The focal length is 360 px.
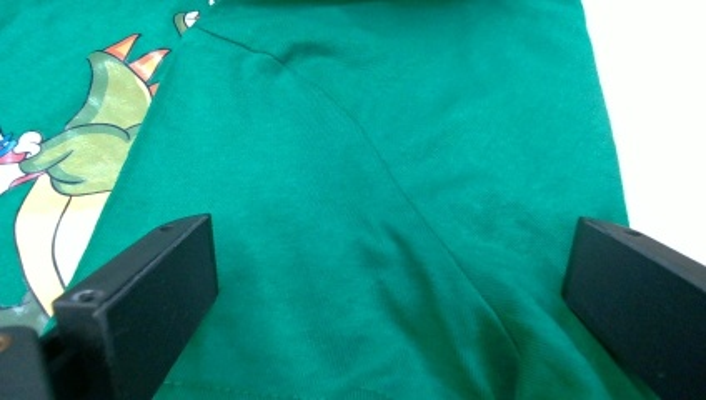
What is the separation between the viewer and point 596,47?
0.141 meters

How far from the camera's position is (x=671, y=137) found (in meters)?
0.121

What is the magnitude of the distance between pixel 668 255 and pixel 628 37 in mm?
121

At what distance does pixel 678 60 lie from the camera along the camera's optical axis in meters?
0.137

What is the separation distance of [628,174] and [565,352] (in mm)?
67

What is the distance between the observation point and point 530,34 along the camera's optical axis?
0.142 meters

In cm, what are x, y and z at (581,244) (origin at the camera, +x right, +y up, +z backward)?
(5.1, -1.0, -8.0)

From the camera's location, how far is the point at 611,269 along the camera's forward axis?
0.072m

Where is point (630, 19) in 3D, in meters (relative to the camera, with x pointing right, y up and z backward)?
(0.115, 0.075, -0.149)

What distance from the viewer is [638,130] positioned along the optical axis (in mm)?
122

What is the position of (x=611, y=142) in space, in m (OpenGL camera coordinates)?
(0.087, 0.019, -0.120)

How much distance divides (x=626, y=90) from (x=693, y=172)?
0.036 m

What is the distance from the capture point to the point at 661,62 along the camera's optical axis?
0.137 meters

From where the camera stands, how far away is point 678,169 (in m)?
0.115

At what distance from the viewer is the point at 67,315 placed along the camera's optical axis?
48 mm

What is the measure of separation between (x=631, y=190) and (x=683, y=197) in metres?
0.018
